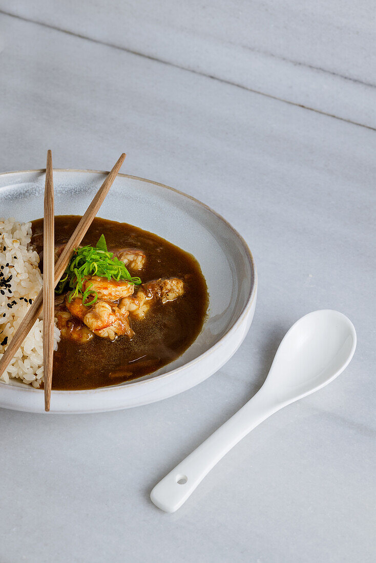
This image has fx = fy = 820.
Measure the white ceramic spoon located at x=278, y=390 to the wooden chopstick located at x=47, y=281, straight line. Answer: It's about 5.8 inches.
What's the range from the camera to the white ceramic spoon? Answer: It's about 18.9 inches away.
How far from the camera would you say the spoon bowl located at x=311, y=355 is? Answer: Maybe 19.8 inches.
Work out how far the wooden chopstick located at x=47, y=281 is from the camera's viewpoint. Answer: About 18.3 inches.
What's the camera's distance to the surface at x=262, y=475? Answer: Somewhere near 17.8 inches.
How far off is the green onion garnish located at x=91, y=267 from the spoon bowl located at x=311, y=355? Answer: They're about 5.7 inches apart.
